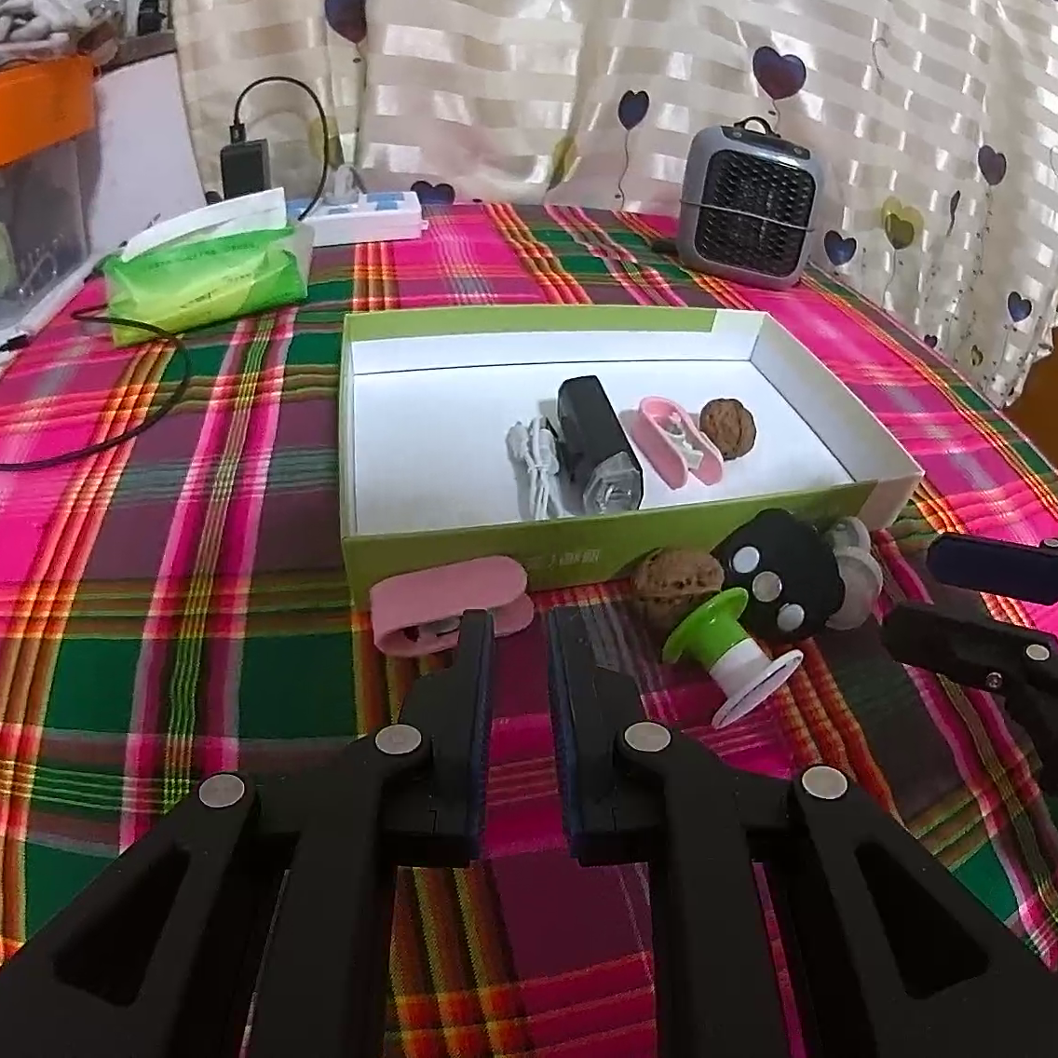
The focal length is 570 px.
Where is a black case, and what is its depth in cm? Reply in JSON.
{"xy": [597, 440], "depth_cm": 21.8}
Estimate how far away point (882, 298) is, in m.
0.681
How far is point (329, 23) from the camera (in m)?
0.378
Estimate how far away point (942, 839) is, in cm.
12.3
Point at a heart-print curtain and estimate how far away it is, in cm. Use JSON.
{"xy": [704, 34], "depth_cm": 44.1}
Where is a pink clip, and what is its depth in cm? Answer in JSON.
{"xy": [681, 440], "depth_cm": 24.5}
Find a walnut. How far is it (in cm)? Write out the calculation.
Pixel: (729, 427)
Edges: (709, 402), (749, 450)
Span in pixels = sqrt((749 - 709)^2 + (450 - 402)^2) = 62 px
Actual span: about 2.9 cm
Depth = focal length * actual span / span in pixels = 570 * 2.9 / 62 = 26.7 cm
